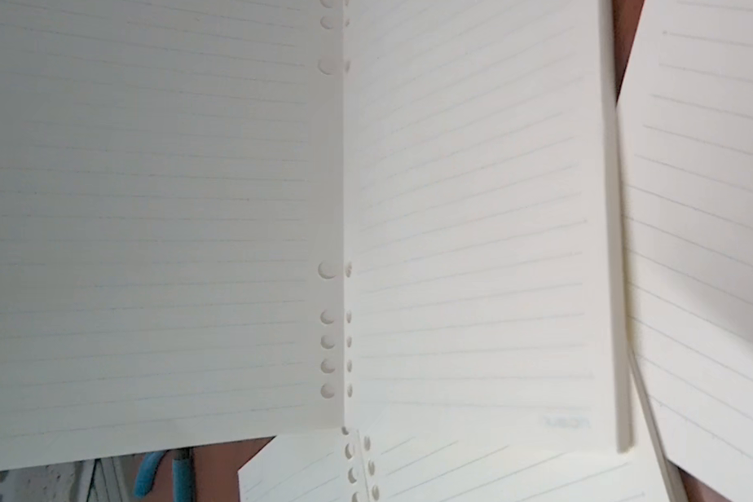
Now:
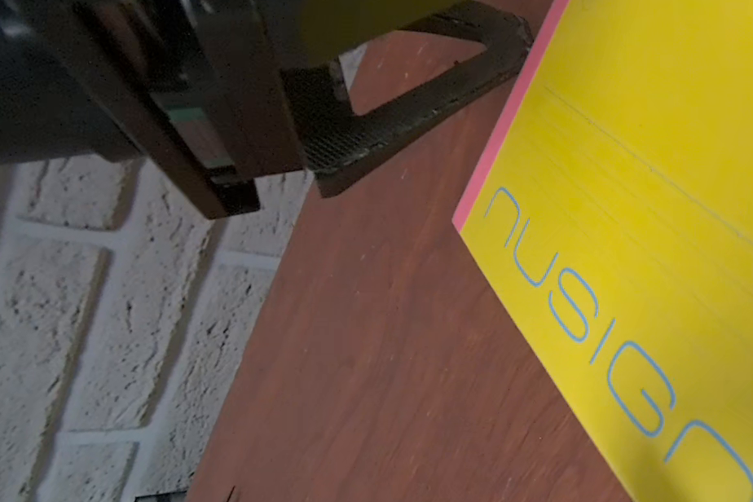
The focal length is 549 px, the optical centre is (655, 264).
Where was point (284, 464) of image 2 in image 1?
hidden
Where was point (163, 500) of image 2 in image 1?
hidden
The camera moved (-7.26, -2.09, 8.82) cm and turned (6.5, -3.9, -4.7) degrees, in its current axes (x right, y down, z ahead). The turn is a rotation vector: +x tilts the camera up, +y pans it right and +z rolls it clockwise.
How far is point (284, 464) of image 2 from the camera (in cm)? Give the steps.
Same point in image 1: hidden, so can't triangulate
Depth by eye ≈ 25.7 cm
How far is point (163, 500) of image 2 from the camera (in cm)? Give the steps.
Same point in image 1: hidden, so can't triangulate
Depth by eye ≈ 42.8 cm
